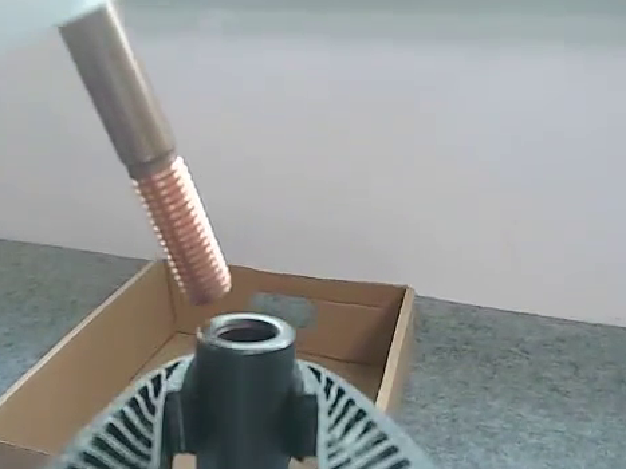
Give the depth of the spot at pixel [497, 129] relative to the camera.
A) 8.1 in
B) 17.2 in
B
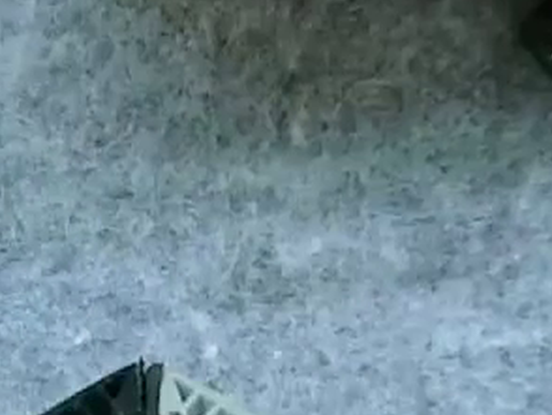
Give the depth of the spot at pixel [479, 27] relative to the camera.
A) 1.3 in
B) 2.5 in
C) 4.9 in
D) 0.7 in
C
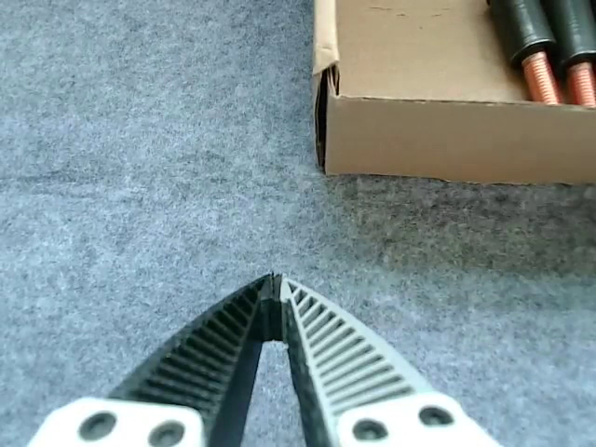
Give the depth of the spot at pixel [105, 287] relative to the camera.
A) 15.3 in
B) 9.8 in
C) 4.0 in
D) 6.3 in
D
